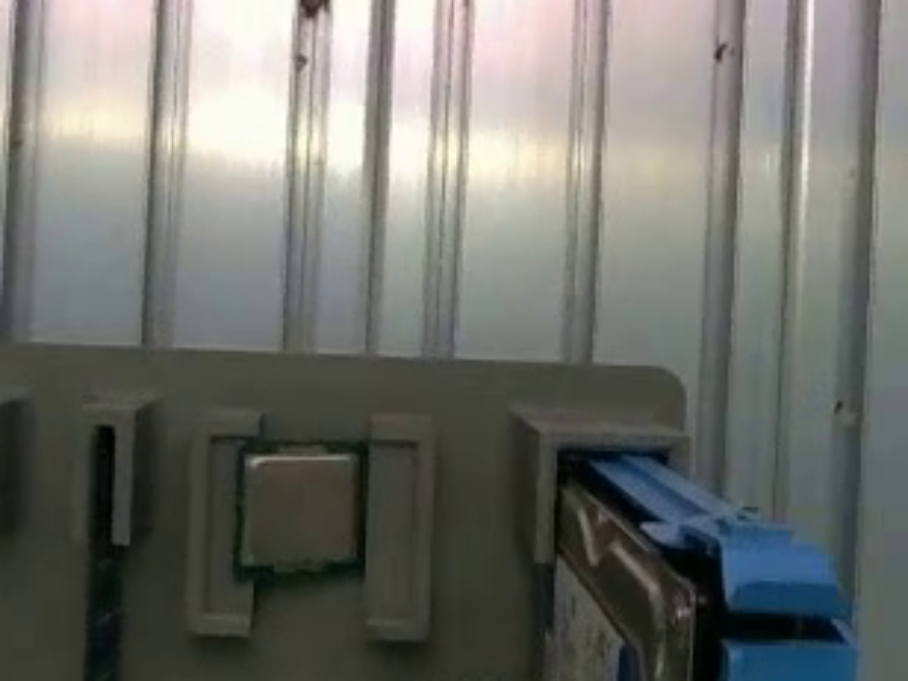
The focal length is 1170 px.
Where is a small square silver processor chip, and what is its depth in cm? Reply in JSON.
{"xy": [299, 490], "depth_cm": 31.3}
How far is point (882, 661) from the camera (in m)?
0.336
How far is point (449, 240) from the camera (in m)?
0.334
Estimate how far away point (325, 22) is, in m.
0.337
